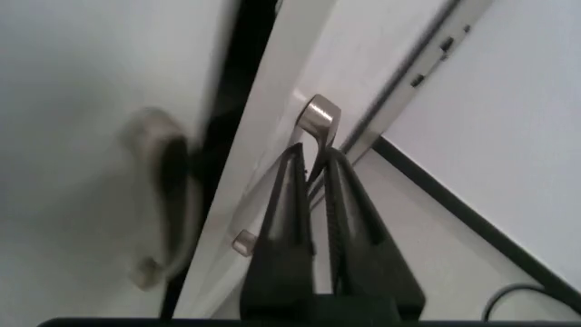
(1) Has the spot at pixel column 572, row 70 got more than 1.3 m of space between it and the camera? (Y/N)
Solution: N
